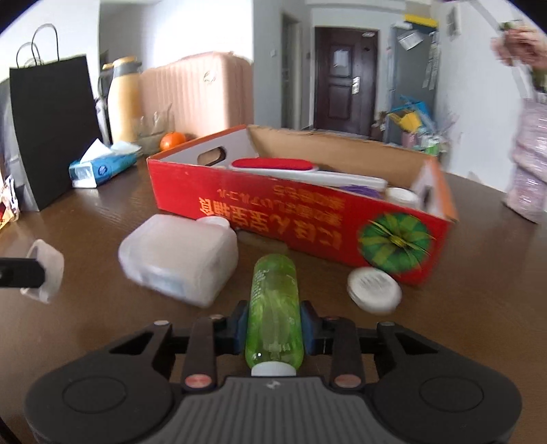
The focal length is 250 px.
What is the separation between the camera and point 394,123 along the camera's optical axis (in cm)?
244.4

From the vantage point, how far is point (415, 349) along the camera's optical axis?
72 millimetres

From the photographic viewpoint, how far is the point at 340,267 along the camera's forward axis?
22.2cm

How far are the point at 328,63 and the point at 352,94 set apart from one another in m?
0.76

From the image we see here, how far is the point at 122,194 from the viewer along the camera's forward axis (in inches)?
14.66

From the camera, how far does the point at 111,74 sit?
1.811 feet

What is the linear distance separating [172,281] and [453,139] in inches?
82.58

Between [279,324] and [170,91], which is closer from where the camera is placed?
[279,324]

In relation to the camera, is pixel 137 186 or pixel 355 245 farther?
pixel 137 186

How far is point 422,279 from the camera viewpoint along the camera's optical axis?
0.19 metres

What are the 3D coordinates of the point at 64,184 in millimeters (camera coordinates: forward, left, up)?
(409, 467, 138)

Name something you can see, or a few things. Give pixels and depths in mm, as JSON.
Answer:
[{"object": "red cardboard box", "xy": [297, 218], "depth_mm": 220}, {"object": "dark door", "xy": [345, 78], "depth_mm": 3747}, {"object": "translucent white jug", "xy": [177, 259], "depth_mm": 174}, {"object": "round white lid", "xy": [374, 290], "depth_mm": 186}, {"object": "bench", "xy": [478, 307], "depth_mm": 174}, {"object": "green bottle", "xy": [273, 307], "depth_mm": 122}]

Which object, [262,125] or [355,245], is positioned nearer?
[355,245]

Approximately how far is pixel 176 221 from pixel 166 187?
0.10 metres

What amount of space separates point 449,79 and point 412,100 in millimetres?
552

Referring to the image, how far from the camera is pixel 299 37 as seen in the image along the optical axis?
121.12 inches

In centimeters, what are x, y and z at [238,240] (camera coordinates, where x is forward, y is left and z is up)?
(25.3, 3.6, 0.6)

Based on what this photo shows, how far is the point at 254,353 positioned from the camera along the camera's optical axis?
10.4 centimetres
